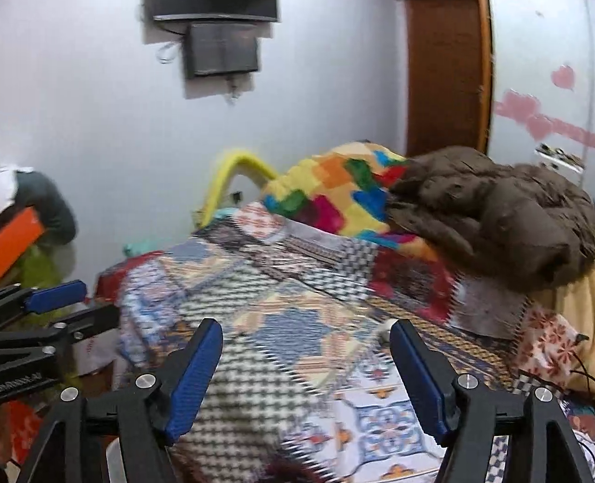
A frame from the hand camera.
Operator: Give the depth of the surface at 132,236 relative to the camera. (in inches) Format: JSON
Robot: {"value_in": 47}
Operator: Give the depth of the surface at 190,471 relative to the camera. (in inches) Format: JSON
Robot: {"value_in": 15}
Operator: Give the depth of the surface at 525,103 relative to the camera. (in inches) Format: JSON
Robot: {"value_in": 51}
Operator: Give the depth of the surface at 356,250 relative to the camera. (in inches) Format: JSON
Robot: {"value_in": 26}
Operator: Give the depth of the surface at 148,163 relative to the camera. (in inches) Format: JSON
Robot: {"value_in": 45}
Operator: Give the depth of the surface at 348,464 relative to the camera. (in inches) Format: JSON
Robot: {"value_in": 10}
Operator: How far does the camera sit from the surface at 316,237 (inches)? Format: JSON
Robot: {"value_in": 31}
